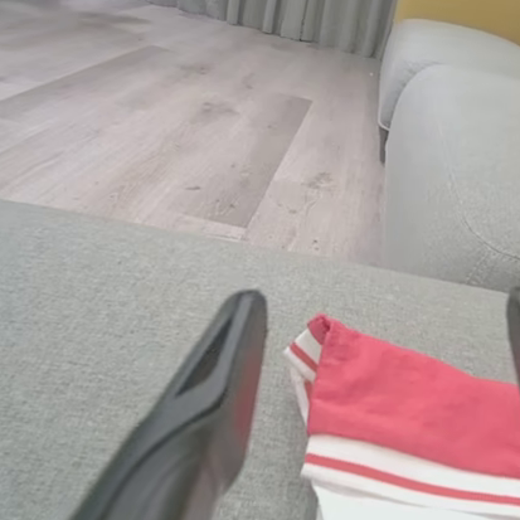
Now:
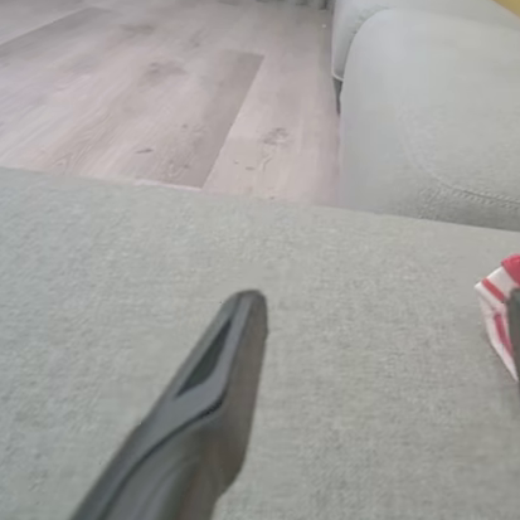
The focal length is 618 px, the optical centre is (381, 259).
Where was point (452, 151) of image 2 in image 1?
[503, 215]
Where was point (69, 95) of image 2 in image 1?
[125, 129]
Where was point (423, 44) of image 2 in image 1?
[474, 103]
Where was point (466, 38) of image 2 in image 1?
[516, 98]
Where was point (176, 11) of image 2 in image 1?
[231, 53]
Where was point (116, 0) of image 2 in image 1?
[174, 39]
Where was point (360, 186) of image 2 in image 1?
[406, 242]
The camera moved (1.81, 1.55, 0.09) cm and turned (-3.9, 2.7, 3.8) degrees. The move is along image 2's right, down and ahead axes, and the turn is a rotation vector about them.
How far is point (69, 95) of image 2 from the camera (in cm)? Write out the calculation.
Same point in image 1: (125, 129)
Lens distortion: small
Without the rotation = (125, 129) rotated by (3.9, -2.7, -3.8) degrees = (76, 100)
Disparity in x = 76 - 69 = 7 px, too small to triangulate
Depth ≈ 151.1 cm
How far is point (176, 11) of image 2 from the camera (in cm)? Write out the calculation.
Same point in image 1: (231, 53)
Lens distortion: small
Without the rotation = (231, 53) rotated by (3.9, -2.7, -3.8) degrees = (180, 14)
Disparity in x = 180 - 176 = 4 px, too small to triangulate
Depth ≈ 261.9 cm
